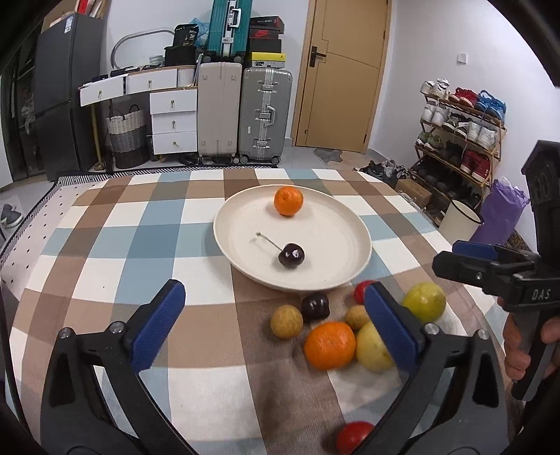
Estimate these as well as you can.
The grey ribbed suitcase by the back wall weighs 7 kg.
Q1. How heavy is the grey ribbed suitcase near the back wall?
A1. The grey ribbed suitcase weighs 7 kg.

Q2. In this picture, how far from the camera is the point at column 363, row 117 (centimeters)? Answer in JSON.
A2. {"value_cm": 216.1}

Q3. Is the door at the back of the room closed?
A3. Yes, it's closed.

Q4. Which one is less deep in the scene, the dark cherry at column 291, row 256 or the orange at column 288, row 201? Answer in JSON.
A4. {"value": "dark cherry"}

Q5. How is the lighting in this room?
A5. Bright and fairly even.

Q6. how far apart the point at column 332, row 40 and the point at column 383, row 112
Use centimeters. Answer in JSON.
A6. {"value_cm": 104.8}

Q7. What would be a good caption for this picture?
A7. A gripper reaches toward colourful fruit on a checked tablecloth beside a round plate.

Q8. depth of the cream plate at column 335, row 273
Use centimeters. Answer in JSON.
A8. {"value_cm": 26.0}

